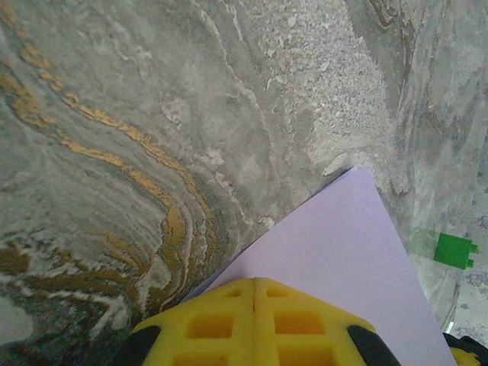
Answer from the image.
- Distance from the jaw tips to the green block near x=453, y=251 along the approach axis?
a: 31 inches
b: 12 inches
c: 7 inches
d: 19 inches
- c
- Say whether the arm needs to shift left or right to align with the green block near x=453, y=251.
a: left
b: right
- b
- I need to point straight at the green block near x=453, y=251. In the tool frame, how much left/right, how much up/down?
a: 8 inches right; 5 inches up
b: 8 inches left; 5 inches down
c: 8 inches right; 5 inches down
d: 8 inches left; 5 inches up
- c
